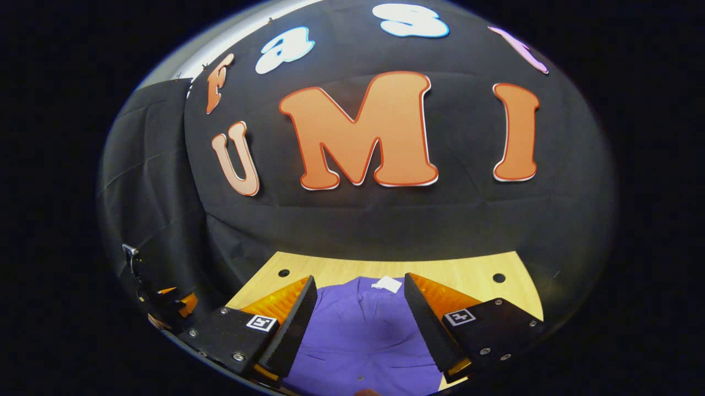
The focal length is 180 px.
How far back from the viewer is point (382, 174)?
39.1cm

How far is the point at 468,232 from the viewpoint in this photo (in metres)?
0.458

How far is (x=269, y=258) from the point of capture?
2.528 ft

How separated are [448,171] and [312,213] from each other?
1.329 feet

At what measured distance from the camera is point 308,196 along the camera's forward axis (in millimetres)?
491

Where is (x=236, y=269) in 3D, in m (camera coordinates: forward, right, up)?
(0.708, -0.609, -0.387)

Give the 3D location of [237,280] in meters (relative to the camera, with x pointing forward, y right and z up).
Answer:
(0.712, -0.627, -0.473)

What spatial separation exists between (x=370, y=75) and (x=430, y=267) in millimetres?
686

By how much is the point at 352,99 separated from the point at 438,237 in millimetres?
487

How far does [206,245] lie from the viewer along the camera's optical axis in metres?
0.628

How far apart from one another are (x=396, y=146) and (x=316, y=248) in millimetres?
516

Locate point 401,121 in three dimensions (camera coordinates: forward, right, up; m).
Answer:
(0.312, 0.095, 0.188)

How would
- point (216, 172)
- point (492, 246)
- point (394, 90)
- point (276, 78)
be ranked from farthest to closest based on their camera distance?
1. point (216, 172)
2. point (492, 246)
3. point (276, 78)
4. point (394, 90)

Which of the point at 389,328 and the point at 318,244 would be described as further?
the point at 318,244

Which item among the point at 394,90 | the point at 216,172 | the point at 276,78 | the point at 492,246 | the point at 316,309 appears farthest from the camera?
the point at 216,172

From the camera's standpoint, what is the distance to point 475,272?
0.476 metres

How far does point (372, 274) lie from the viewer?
23.02 inches

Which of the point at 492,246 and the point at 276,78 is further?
the point at 492,246

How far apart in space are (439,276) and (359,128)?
57.2cm

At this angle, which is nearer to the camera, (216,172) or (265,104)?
(265,104)

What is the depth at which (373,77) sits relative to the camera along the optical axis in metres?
0.274

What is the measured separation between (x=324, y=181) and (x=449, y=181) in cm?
30.9

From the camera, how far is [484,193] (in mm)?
364
